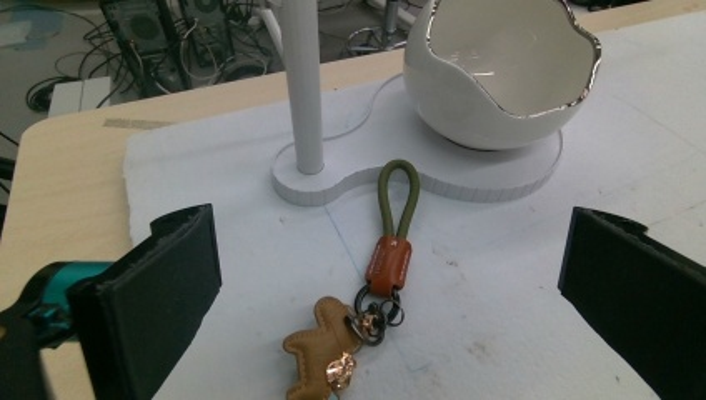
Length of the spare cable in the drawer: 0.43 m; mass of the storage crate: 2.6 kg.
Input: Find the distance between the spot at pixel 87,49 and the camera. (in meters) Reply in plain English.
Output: 1.654 metres from the camera.
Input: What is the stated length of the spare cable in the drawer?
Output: 0.43 m
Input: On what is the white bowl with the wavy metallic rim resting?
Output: A flat white base
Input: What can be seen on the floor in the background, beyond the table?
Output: Dark electronic equipment and tangled cables can be seen on the floor.
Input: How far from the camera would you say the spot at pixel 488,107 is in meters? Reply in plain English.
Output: Roughly 0.228 metres.
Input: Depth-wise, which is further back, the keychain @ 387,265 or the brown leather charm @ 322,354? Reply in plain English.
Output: the keychain
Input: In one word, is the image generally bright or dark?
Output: Bright
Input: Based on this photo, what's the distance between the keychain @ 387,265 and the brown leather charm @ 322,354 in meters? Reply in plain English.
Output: I get 0.064 metres.
